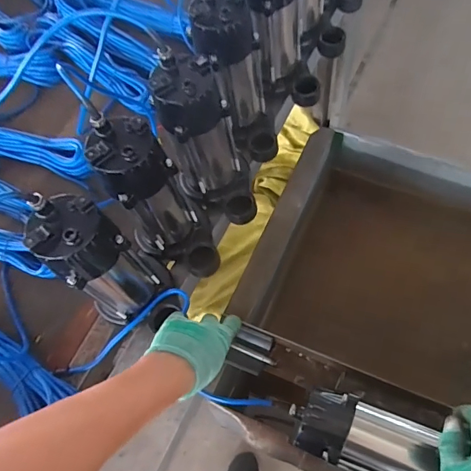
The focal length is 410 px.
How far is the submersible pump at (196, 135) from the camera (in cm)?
62.5
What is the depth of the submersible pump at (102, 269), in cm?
56.1
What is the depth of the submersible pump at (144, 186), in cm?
59.9
